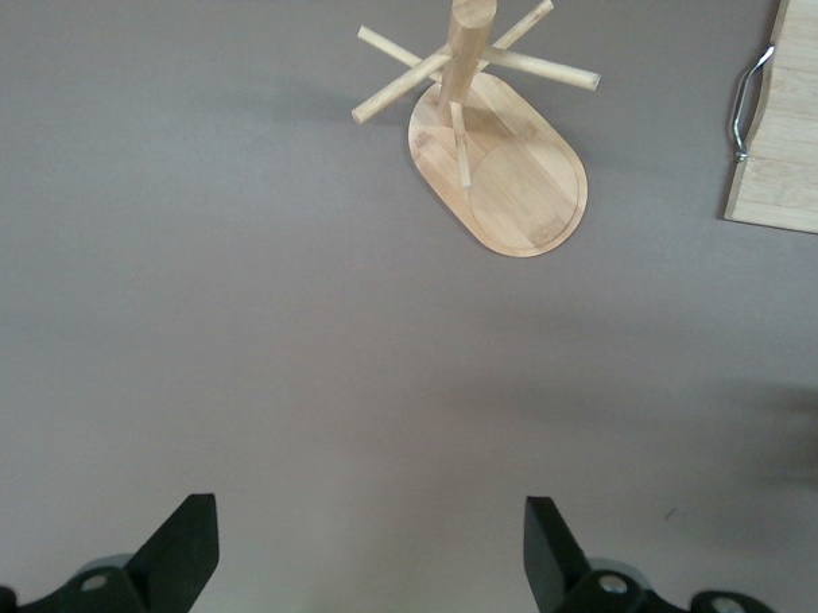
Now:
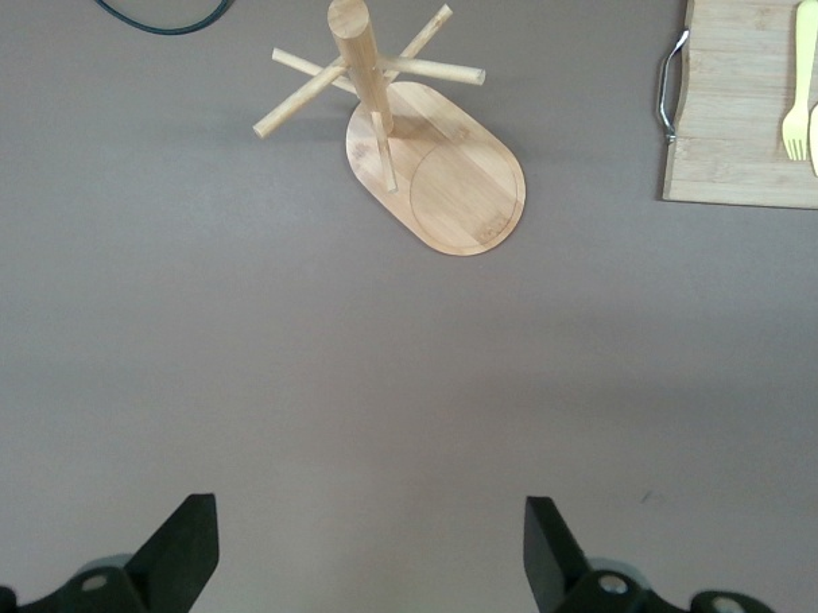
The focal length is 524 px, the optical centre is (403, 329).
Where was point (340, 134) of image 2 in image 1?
[403, 119]
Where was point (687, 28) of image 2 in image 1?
[773, 45]
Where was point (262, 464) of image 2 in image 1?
[288, 448]
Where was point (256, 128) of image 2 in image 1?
[355, 112]
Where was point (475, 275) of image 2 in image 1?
[525, 278]
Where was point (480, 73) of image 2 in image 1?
[595, 78]
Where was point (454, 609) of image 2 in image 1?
[467, 608]
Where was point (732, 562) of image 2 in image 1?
[747, 585]
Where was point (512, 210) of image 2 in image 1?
[572, 215]
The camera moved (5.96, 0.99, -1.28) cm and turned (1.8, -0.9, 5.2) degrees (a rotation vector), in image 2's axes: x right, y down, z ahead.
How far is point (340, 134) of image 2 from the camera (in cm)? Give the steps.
Same point in image 1: (403, 119)
Lens distortion: small
With the camera's turn undone = (403, 119) rotated by (-1.8, 0.9, -5.2) degrees = (393, 138)
Shift in x = 393 - 340 = 53 px
Pixels from centre = 393 - 403 = -10 px
Depth = (focal length * move right - pixels from centre * move ahead) / shift = (524 * 5.96 - (-10) * (-1.28)) / 53 = (3123.04 - 12.8) / 53 = 3110.24 / 53 = 58.7 cm
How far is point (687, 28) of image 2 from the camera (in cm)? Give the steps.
Same point in image 1: (773, 45)
Lens distortion: small
With the camera's turn undone = (773, 45) rotated by (-1.8, 0.9, -5.2) degrees = (752, 31)
Shift in x = 752 - 687 = 65 px
Pixels from centre = 752 - 403 = 349 px
Depth = (focal length * move right - pixels from centre * move ahead) / shift = (524 * 5.96 - 349 * (-1.28)) / 65 = (3123.04 - (-446.72)) / 65 = 3569.76 / 65 = 54.9 cm
